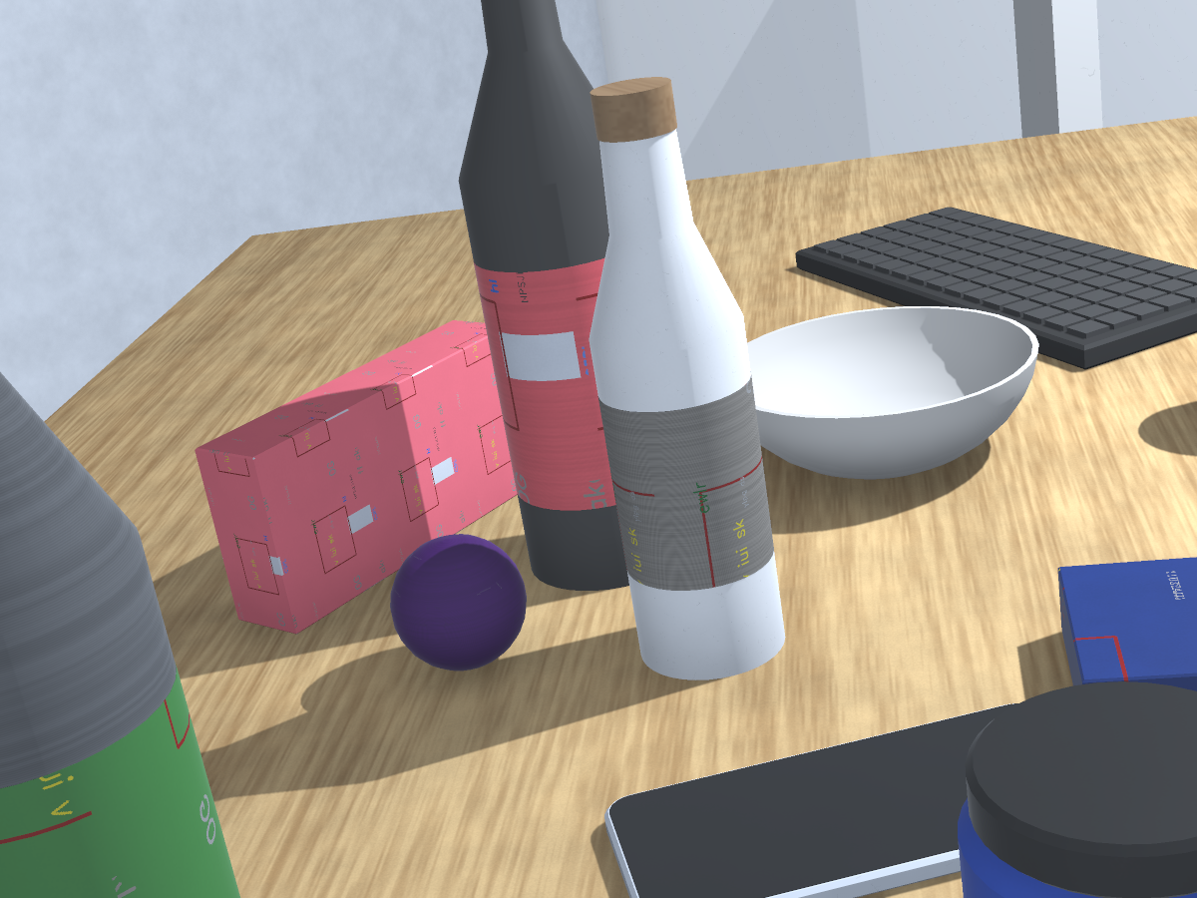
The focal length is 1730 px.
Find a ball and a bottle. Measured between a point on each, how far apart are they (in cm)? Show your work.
Ball: pixel (458, 602), depth ≈ 69.3 cm
Bottle: pixel (677, 408), depth ≈ 64.4 cm
Difference across the image ≈ 11.5 cm
Depth difference = 69.3 − 64.4 = 4.9 cm
Distance = √(difference across the image² + depth difference²) = √(11.5² + 4.9²) = 12.5 cm
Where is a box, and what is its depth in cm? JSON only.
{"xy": [357, 476], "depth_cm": 80.1}
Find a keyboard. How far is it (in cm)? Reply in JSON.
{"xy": [1018, 281], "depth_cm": 103.8}
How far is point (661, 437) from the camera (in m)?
0.649
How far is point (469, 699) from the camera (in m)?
0.701
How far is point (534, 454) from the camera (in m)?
0.761
